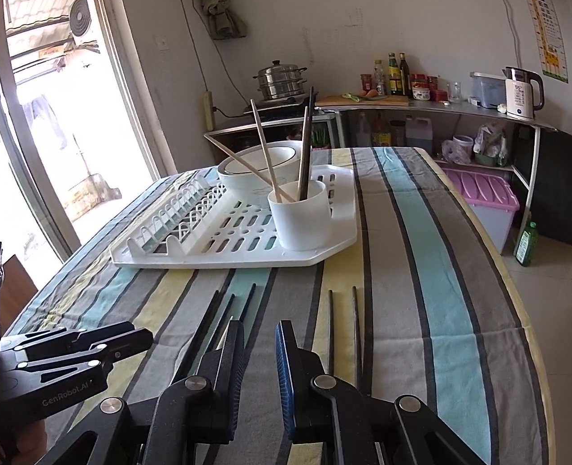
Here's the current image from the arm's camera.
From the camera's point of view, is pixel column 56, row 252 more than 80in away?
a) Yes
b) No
b
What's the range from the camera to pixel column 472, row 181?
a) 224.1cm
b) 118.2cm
b
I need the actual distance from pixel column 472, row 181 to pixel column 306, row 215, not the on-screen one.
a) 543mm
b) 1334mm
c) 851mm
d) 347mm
b
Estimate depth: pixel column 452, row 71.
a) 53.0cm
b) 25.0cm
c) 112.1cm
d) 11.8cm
c
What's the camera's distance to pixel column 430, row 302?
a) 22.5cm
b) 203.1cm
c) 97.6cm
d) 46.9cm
a
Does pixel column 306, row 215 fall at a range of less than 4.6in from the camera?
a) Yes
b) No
b
